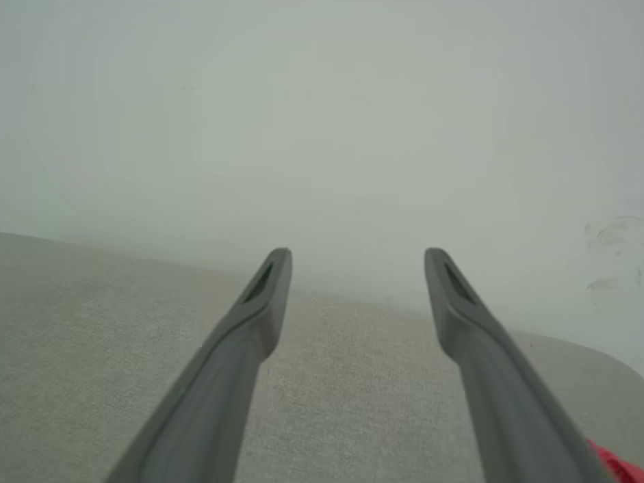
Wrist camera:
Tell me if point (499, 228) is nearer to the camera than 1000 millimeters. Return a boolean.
true
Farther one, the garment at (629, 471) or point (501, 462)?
garment at (629, 471)
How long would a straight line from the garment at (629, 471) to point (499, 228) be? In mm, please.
387
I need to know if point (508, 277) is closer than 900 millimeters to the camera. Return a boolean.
true
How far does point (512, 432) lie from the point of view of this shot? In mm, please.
55
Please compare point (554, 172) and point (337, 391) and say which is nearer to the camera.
point (337, 391)
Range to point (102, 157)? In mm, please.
703
